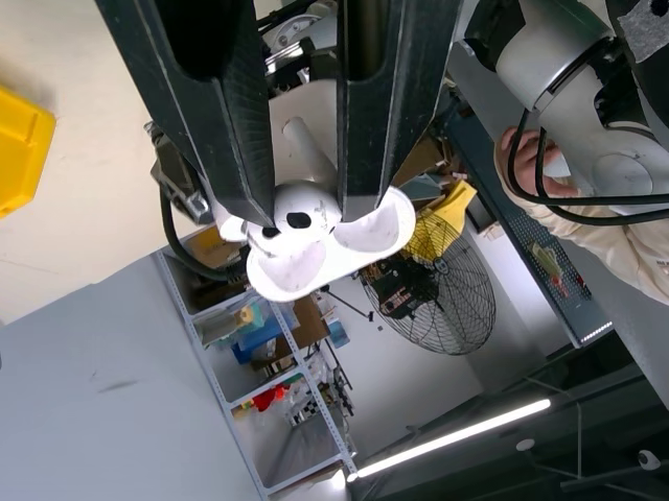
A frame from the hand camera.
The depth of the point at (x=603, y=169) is 0.24 meters.
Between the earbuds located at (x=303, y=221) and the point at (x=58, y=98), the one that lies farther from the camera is the point at (x=58, y=98).
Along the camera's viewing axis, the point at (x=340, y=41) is 0.06 meters out.
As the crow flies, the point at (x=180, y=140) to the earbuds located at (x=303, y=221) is 0.04 meters.
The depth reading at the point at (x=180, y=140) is 0.07 meters.
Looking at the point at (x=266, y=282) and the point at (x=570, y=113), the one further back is the point at (x=570, y=113).
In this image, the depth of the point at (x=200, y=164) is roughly 0.07 meters.
